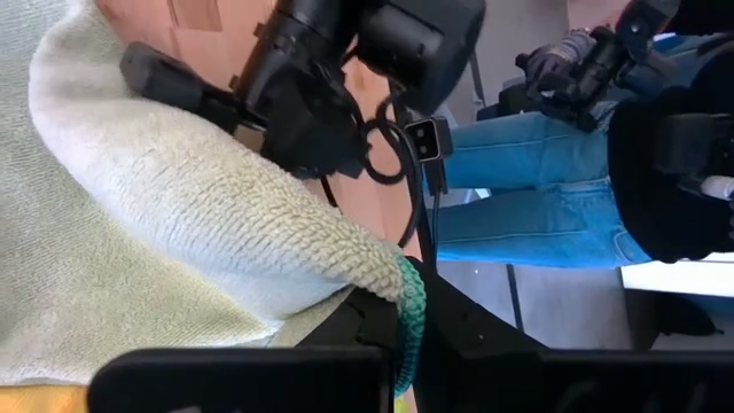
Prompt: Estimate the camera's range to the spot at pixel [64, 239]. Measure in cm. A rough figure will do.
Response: I'd say 22 cm.

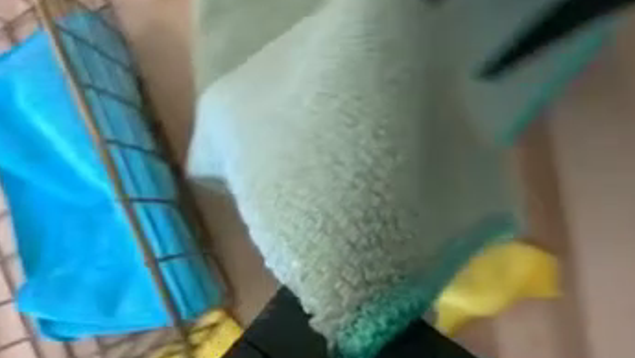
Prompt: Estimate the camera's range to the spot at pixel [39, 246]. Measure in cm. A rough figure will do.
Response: I'd say 38 cm.

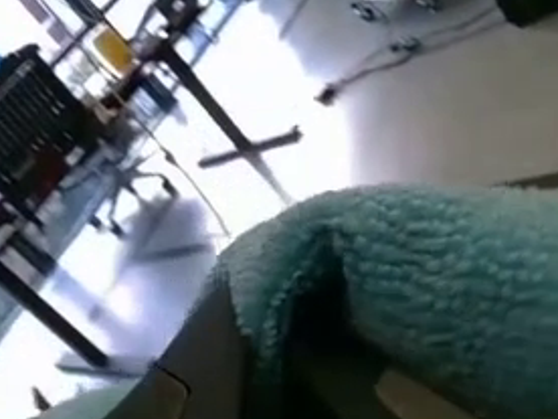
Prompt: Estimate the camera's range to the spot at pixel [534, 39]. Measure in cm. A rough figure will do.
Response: I'd say 255 cm.

